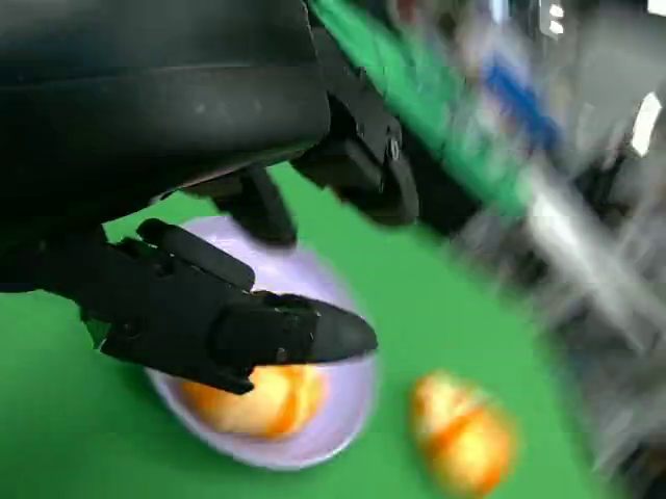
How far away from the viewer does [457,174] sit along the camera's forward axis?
2.924 ft

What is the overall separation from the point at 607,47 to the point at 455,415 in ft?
4.96

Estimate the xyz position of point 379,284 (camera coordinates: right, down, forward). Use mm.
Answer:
(44, 36, 446)

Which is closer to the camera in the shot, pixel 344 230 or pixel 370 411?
pixel 370 411

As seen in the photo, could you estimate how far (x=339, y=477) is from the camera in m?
0.27

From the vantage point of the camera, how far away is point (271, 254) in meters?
0.36

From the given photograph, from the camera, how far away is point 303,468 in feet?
0.85

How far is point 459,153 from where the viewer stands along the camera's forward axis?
0.87 meters

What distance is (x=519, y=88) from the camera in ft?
3.01

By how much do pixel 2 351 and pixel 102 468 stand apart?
0.08m

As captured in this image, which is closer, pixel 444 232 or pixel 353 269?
pixel 353 269

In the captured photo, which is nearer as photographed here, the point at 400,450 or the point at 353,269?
the point at 400,450

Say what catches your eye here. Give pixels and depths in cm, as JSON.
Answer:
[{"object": "bread", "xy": [256, 400], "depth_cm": 23.0}, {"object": "plate", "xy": [322, 436], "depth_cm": 27.6}]

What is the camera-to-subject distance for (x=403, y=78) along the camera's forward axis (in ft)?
2.65

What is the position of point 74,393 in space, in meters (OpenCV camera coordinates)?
(-0.139, 0.075, 0.213)

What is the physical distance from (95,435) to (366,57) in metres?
0.72

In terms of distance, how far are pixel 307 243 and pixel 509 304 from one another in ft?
1.17

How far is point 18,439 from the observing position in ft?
0.62
